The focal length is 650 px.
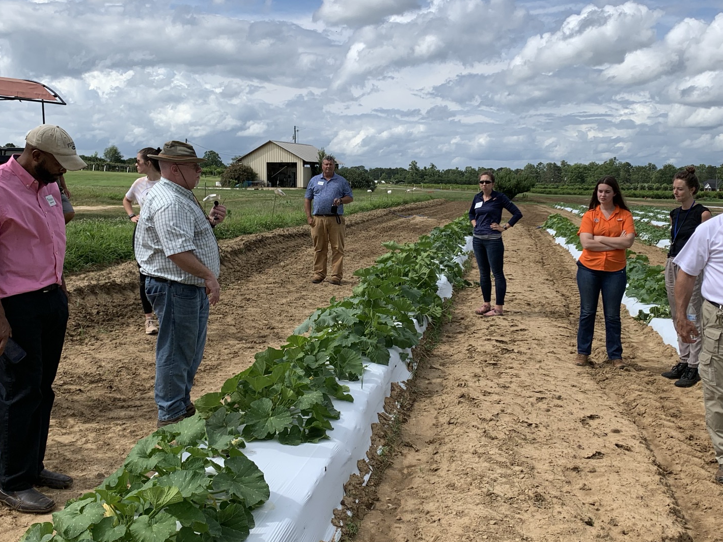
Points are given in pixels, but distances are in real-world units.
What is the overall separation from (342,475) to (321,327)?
70.8 inches

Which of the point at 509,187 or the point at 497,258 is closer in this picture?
the point at 497,258

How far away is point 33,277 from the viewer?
3.25 metres

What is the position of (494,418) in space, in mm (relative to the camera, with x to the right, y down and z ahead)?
(964, 1062, 4673)

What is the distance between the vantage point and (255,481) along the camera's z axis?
8.94ft

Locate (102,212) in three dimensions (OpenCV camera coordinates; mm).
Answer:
(-7005, -1579, 18046)

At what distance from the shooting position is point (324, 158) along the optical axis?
8903 mm

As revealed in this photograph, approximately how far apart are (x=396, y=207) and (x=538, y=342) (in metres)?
24.9

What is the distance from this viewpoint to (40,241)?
3.28m

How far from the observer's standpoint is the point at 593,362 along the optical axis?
243 inches

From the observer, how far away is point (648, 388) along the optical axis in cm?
545

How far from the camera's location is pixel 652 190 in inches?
2406

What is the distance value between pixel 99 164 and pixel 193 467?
58438mm

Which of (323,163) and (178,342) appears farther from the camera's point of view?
(323,163)

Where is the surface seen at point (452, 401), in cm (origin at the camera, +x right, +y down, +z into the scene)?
(72, 102, 508)

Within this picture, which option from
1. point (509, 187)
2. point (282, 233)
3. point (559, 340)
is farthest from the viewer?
point (509, 187)

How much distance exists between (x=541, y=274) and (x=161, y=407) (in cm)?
908

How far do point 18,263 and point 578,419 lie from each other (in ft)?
12.2

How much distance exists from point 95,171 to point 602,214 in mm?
49681

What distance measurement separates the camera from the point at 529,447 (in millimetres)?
4189

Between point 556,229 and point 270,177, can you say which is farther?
point 270,177

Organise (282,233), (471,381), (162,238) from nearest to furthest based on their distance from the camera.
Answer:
(162,238) < (471,381) < (282,233)

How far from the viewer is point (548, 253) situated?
605 inches
